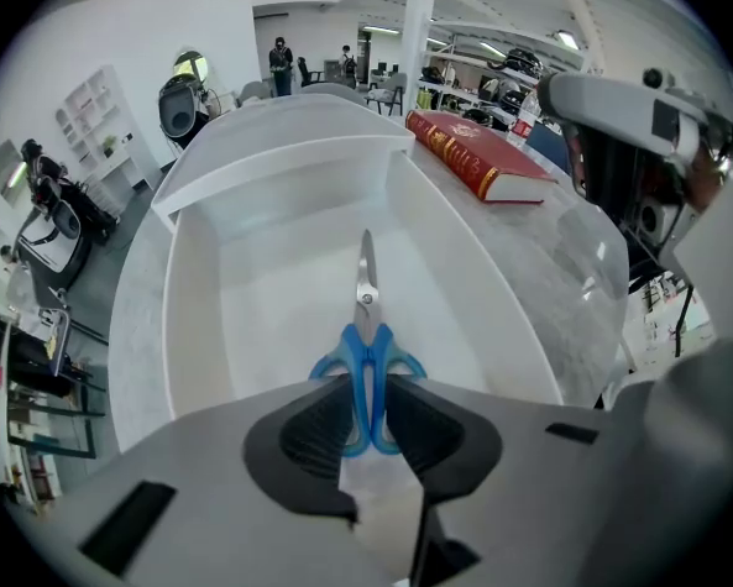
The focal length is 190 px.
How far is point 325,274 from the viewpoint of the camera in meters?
0.136

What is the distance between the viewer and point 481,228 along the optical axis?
0.193 meters

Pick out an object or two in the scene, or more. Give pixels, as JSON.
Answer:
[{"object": "open white box", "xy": [194, 342]}]

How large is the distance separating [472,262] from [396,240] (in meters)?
0.070

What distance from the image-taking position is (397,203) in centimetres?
15.3

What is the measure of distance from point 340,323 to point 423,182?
0.116 m

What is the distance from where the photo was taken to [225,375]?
4.05 inches

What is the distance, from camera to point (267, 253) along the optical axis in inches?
5.44

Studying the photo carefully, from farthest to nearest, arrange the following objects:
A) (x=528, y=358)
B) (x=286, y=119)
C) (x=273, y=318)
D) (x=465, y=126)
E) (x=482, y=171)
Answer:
(x=465, y=126) → (x=482, y=171) → (x=286, y=119) → (x=273, y=318) → (x=528, y=358)

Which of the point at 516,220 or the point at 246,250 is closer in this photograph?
the point at 246,250

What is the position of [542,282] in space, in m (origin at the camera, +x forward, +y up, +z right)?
(0.163, 0.011, 0.195)

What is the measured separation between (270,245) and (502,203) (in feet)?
1.014

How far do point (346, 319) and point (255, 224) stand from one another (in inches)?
4.52

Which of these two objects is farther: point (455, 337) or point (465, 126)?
point (465, 126)

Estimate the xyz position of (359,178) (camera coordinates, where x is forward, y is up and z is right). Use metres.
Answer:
(0.146, 0.099, -0.006)

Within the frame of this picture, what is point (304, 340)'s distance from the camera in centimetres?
11.6

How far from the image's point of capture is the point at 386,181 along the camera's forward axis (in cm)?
15.5

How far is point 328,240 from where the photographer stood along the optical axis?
147 mm
